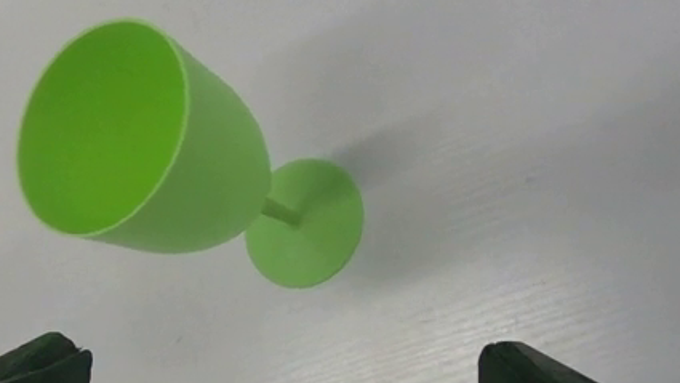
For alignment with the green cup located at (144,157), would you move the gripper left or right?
left
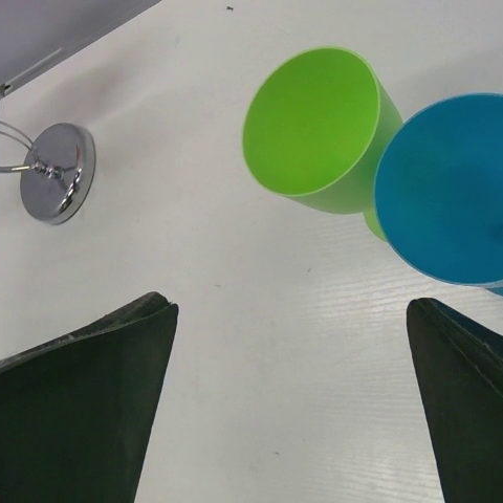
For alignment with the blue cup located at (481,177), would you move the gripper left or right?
right
